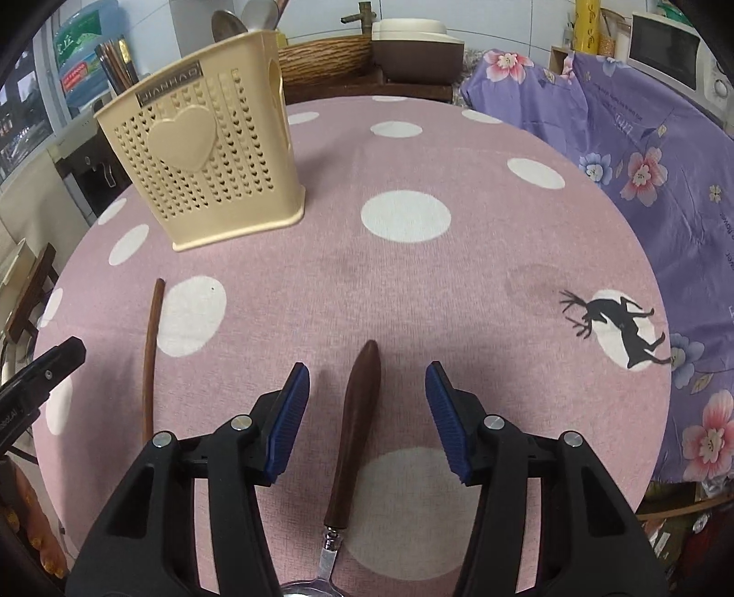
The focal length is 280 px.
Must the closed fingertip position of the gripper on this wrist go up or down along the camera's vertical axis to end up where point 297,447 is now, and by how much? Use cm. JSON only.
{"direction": "down", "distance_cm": 3.7}

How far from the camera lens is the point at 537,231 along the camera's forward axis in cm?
19.7

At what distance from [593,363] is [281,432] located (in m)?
0.171

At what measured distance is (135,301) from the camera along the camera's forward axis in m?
0.187

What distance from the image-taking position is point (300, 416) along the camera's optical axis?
10.3 centimetres

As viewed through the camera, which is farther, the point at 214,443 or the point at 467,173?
the point at 467,173

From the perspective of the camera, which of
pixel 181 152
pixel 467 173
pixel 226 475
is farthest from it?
pixel 467 173

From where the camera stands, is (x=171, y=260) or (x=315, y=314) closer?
(x=315, y=314)

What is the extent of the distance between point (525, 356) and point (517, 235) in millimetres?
104

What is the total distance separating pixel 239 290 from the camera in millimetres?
182

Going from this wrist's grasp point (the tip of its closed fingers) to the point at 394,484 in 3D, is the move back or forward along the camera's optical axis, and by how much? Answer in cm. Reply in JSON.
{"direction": "back", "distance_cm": 2.3}

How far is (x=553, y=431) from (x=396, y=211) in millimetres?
191

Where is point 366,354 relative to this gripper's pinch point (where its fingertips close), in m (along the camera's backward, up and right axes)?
(-0.007, 0.008, -0.001)

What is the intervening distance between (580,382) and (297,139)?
0.411m

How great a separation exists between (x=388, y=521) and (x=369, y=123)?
44.0cm

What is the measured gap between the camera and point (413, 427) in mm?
123

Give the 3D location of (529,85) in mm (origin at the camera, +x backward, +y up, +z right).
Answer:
(-455, 515, 395)

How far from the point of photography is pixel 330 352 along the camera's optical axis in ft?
0.493

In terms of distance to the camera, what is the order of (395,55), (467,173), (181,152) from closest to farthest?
(181,152), (467,173), (395,55)

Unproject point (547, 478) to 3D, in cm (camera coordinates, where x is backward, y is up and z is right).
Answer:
(-6.0, -5.6, 5.5)

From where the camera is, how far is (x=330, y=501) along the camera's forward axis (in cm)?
9.8

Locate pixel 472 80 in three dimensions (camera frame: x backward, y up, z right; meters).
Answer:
(-0.520, 0.544, 0.265)

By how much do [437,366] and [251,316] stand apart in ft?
0.389

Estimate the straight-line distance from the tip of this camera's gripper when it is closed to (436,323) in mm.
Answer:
51

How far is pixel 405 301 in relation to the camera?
0.546 ft

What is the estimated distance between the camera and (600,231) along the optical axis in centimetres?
19.5

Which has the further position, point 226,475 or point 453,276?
point 453,276
